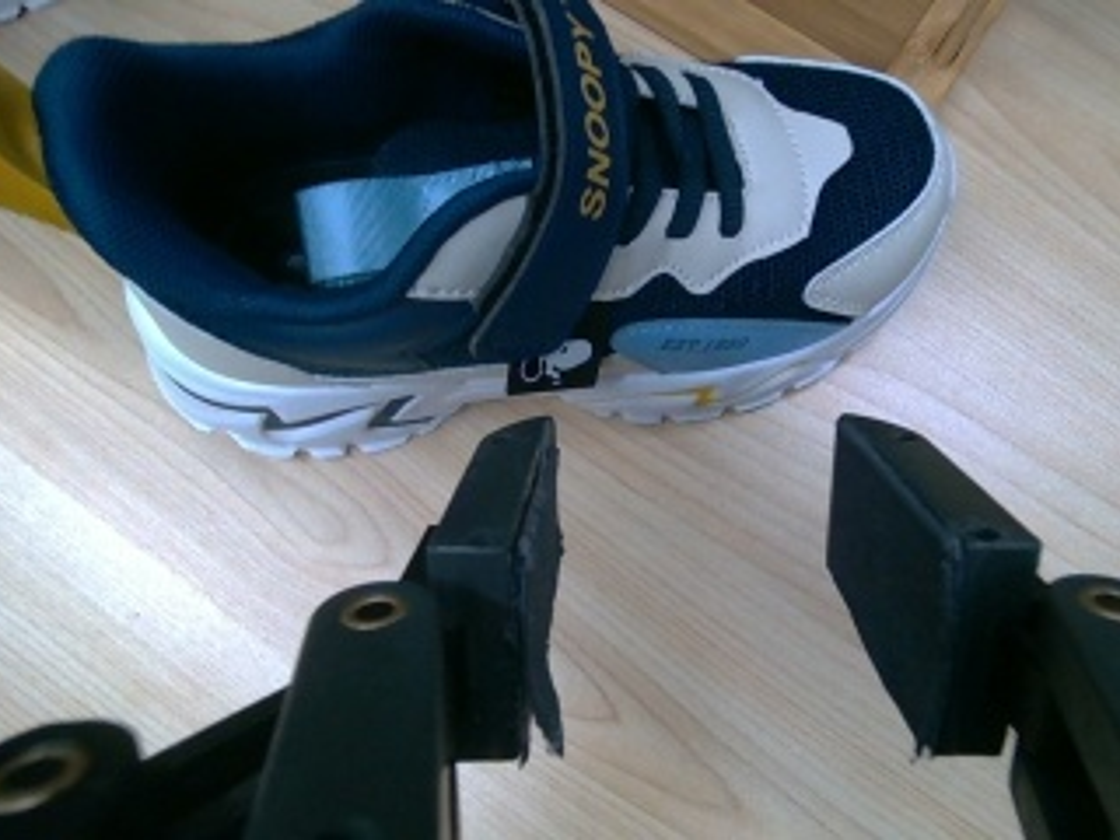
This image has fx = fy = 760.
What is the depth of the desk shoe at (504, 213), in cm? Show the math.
True span ≈ 19.0 cm
Edge pixels: (100, 254), (950, 168)
Apparent span = sqrt((950 - 100)^2 + (254 - 168)^2) = 854 px
Distance from the camera = focal length * true span / apparent span = 760 * 19.0 / 854 = 16.9 cm
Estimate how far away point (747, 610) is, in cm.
21.5
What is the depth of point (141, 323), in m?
0.18
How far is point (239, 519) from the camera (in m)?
0.21
